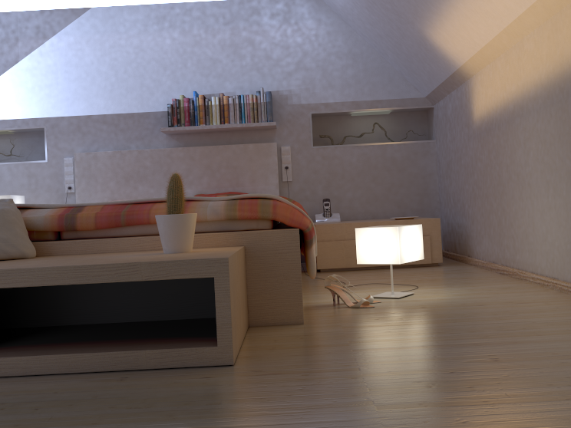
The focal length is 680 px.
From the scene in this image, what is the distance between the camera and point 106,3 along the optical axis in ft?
18.4

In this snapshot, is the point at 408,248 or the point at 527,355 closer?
the point at 527,355

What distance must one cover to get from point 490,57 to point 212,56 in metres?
2.49

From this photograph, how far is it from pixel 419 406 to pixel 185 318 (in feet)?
4.00

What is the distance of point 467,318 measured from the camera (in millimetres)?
2499

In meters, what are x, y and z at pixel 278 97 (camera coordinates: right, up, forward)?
(-0.06, 0.96, 5.60)

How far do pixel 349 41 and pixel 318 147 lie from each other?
92 cm

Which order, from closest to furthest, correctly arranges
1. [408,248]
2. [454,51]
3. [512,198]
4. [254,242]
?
[254,242], [408,248], [512,198], [454,51]

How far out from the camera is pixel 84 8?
561 centimetres

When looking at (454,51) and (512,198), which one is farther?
(454,51)

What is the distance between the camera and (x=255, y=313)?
8.43 ft

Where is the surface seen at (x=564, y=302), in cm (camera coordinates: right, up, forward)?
(113, -36, 275)

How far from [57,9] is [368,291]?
149 inches

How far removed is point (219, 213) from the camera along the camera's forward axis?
105 inches

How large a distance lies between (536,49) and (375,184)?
247 cm

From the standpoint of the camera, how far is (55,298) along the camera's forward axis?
2485mm

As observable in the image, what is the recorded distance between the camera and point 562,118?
9.78 feet

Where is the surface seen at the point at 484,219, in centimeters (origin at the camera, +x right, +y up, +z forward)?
(126, -4, 429)

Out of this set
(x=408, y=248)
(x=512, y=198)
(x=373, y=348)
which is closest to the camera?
(x=373, y=348)

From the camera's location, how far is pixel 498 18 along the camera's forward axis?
3429 millimetres

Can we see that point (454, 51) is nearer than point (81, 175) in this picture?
Yes

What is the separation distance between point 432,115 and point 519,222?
7.22 ft

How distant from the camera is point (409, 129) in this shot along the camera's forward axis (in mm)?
5884
